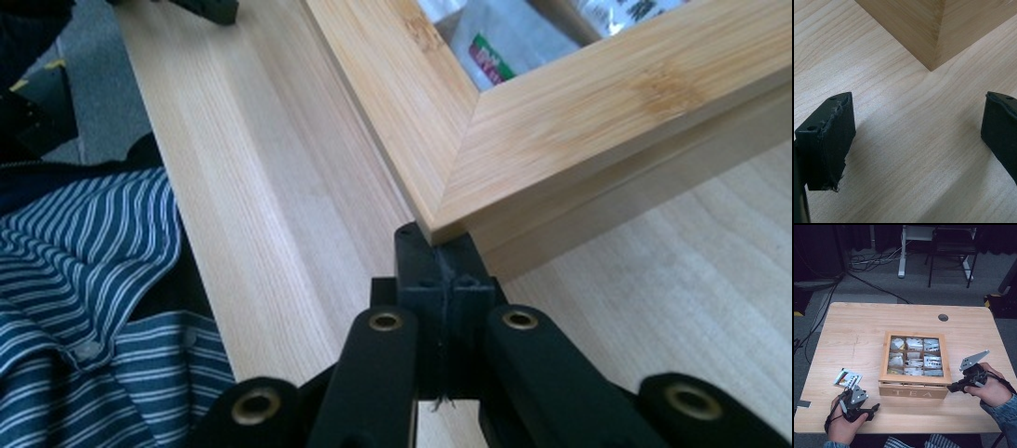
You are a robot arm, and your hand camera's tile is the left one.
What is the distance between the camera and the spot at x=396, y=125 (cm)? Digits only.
9
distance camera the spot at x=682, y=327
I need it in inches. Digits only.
6
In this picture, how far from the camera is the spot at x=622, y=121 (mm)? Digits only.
85
